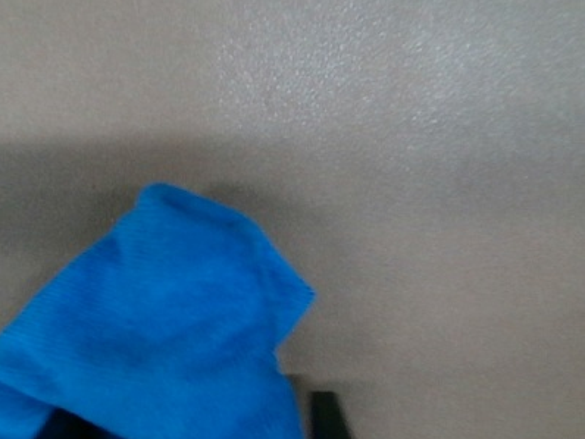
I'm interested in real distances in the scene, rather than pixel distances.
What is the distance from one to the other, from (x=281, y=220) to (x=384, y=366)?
50 mm

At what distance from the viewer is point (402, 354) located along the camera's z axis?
0.525ft

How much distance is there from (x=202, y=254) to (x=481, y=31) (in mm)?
90

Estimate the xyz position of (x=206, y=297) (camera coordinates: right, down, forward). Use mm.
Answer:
(-19, 17, 127)

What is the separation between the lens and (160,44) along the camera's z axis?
13.9cm

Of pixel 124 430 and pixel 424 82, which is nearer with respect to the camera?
pixel 124 430

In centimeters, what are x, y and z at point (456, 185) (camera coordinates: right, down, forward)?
(4.3, -0.9, 15.4)

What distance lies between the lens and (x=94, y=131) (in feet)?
0.460

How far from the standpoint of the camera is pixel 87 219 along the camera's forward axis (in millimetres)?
144

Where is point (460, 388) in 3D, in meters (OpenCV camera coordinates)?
(0.046, 0.047, 0.164)

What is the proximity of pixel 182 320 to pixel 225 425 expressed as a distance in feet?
0.083

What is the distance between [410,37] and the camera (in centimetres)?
14.6

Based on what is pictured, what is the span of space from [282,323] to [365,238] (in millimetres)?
34

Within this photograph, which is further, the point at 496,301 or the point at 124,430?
the point at 496,301

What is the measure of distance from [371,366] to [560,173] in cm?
7.2

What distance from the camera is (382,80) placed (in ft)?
0.483

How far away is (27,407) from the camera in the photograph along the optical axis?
12.5cm

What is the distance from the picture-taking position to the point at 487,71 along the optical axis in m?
0.150

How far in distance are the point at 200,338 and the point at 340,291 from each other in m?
0.044

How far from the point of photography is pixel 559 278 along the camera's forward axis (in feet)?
0.530

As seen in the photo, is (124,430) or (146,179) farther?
(146,179)
